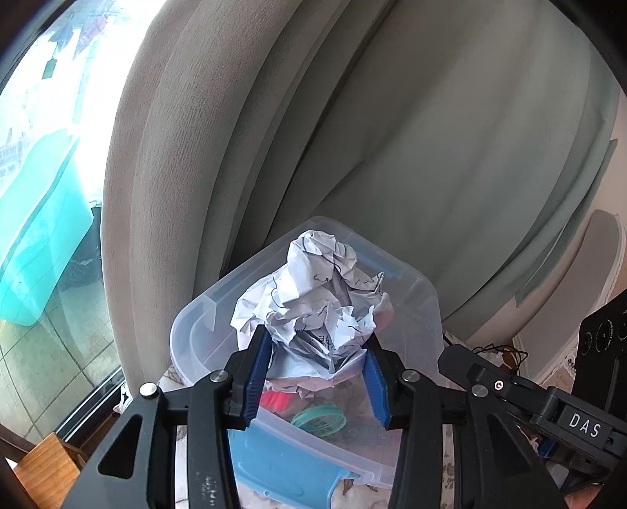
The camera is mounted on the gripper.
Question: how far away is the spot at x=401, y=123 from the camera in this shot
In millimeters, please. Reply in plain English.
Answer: Measured from the camera, the spot at x=401, y=123 is 341 millimeters away.

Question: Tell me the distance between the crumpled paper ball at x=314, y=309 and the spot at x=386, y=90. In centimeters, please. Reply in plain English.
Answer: From the crumpled paper ball at x=314, y=309 to the spot at x=386, y=90 it is 41.6 centimeters.

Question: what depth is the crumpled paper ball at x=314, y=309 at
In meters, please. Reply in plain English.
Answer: The crumpled paper ball at x=314, y=309 lies at roughly 0.098 meters from the camera.

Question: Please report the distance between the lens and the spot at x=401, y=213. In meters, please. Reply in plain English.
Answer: The distance between the lens and the spot at x=401, y=213 is 0.425 meters.

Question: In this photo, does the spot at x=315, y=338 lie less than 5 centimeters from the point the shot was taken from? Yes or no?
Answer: No.

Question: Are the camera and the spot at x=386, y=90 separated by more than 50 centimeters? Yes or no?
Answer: No.

